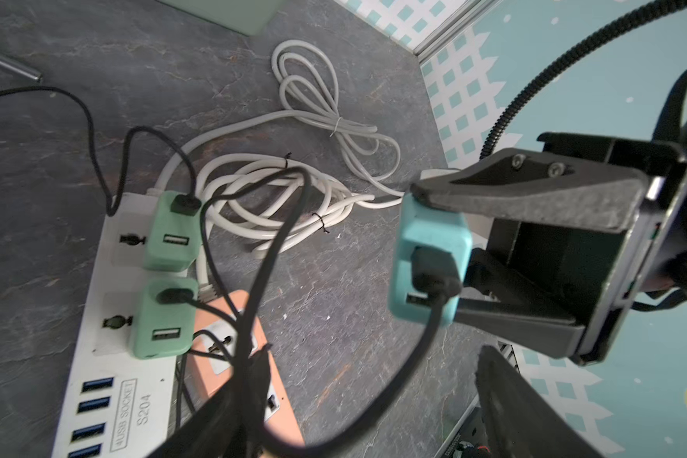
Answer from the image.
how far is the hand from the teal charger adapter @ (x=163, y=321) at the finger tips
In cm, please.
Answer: approx. 12.3cm
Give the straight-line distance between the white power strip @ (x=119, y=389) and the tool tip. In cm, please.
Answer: approx. 16.7cm
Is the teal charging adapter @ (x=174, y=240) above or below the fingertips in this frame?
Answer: above
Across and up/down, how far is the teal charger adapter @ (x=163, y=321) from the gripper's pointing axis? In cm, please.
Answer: left: 11.3cm, down: 2.3cm
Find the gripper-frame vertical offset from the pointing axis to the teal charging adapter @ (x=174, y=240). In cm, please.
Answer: up: 0.7cm
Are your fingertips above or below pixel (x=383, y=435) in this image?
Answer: above
